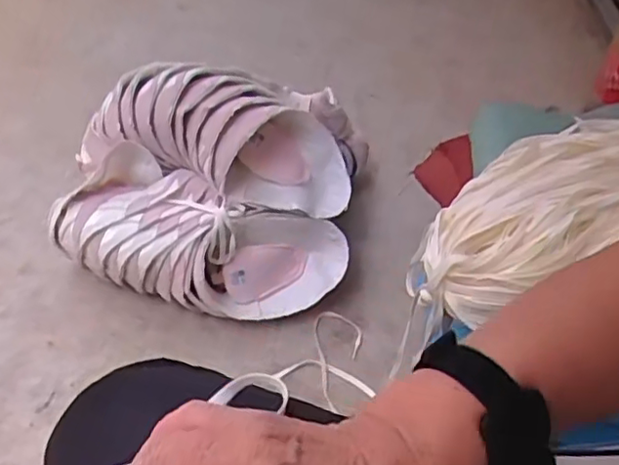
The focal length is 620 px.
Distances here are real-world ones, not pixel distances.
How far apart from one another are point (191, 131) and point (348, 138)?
33.5 centimetres

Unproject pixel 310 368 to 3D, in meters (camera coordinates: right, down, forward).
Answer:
(0.002, 0.194, 0.882)

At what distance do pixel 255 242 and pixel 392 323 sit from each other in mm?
244

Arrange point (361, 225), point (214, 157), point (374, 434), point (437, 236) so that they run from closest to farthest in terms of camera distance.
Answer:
point (374, 434)
point (437, 236)
point (214, 157)
point (361, 225)

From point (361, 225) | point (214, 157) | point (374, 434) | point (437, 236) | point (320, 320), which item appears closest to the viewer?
point (374, 434)

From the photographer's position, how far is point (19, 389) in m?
0.842

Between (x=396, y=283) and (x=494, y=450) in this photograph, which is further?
(x=396, y=283)

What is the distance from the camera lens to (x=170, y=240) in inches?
33.53

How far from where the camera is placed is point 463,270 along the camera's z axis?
596 millimetres

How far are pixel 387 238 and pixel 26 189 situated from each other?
0.636m

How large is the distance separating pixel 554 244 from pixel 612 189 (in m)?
0.108

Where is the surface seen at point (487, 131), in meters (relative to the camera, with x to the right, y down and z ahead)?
(0.242, -0.138, 0.841)

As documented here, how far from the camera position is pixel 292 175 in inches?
36.77

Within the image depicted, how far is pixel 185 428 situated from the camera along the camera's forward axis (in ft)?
0.872

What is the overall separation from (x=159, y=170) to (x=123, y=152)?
6.2 cm

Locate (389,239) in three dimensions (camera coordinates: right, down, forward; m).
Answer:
(0.137, 0.013, 1.066)

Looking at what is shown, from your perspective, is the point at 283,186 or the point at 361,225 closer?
the point at 283,186

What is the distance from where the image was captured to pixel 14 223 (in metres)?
1.026

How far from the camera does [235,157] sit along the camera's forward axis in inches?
33.86

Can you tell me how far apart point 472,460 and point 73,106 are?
1.137 metres

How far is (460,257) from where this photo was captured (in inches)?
23.73

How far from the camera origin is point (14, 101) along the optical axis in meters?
1.174
